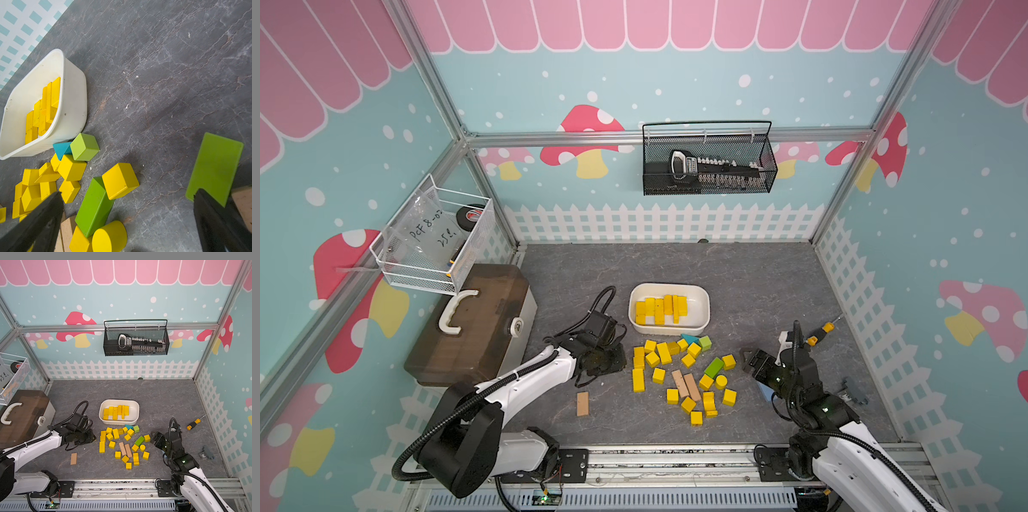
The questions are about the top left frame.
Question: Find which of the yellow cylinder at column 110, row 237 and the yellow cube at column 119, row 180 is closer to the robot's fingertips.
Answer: the yellow cube

